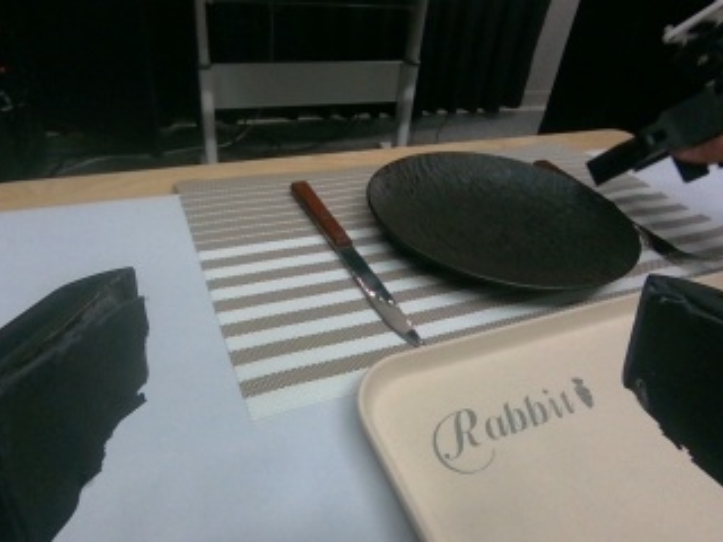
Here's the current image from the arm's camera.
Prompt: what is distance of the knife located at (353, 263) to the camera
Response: 34.2 cm

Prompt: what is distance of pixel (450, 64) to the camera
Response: 240.4 cm

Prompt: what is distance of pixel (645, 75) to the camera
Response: 123.0 cm

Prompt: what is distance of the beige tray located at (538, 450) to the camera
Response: 23.6 cm

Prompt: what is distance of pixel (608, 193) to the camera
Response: 49.0 cm

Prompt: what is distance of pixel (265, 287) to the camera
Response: 31.7 cm

